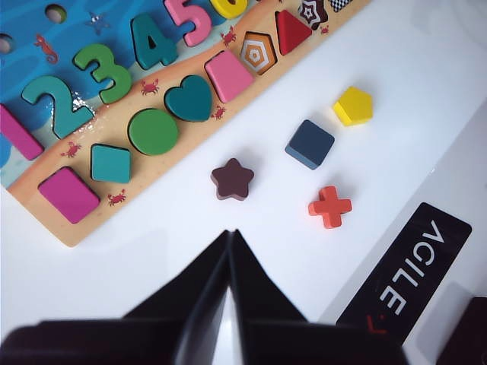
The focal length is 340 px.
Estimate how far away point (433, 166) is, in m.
0.325
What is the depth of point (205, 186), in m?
0.265
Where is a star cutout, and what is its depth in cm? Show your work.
Location: (232, 178)
Edges: (211, 178), (250, 179)
Apparent size = √((250 − 211)² + (179 − 178)²) = 39 px
Real size ≈ 3.0 cm
Depth = focal length × real size / apparent size = 340 × 3.0 / 39 = 26.2 cm
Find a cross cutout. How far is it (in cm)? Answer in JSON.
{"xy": [330, 207], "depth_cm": 27.5}
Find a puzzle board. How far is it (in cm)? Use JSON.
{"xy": [44, 46], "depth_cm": 22.0}
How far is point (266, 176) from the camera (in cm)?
28.0
